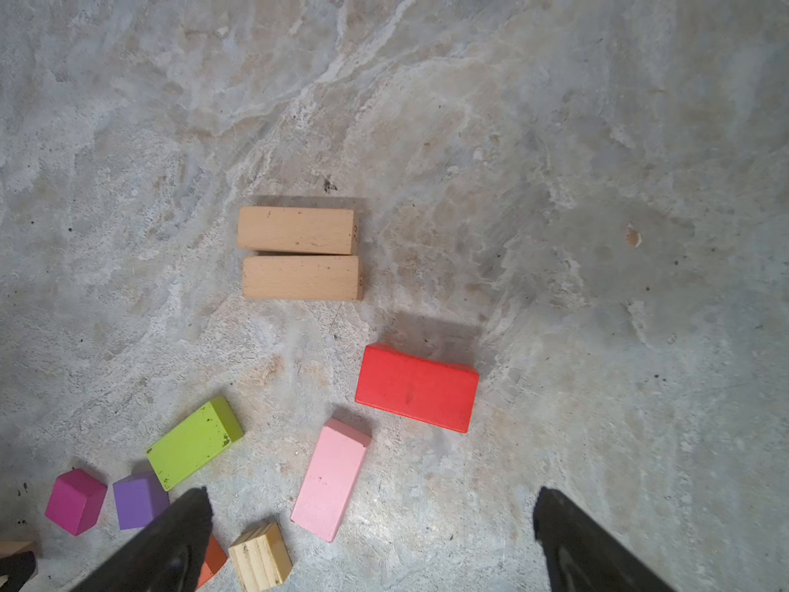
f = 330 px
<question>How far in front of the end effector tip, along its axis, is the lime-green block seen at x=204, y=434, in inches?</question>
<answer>3.9 in forward.</answer>
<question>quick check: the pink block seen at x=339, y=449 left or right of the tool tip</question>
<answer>Hmm, left.</answer>
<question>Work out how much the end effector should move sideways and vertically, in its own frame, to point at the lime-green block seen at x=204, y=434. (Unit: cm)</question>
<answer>You'd move 10.5 cm to the left and 7.3 cm down.</answer>
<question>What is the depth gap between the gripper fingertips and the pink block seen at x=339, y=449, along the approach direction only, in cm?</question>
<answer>8.1 cm along the approach axis.</answer>
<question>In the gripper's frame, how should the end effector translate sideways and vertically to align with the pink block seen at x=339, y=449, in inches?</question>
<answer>To line the gripper up with the pink block seen at x=339, y=449 in its own frame, it should move 0.7 in to the left and 2.6 in down.</answer>
